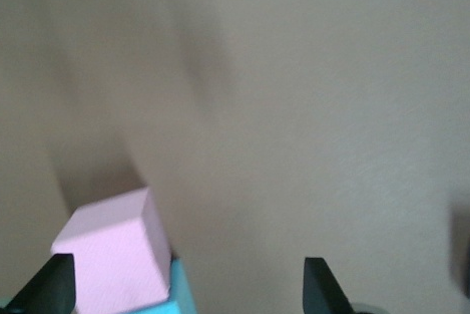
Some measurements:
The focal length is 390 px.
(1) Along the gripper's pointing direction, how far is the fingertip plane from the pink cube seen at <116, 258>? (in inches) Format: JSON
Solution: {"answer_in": 3.1}
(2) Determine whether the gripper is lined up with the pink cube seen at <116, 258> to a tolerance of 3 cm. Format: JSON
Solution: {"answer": false}
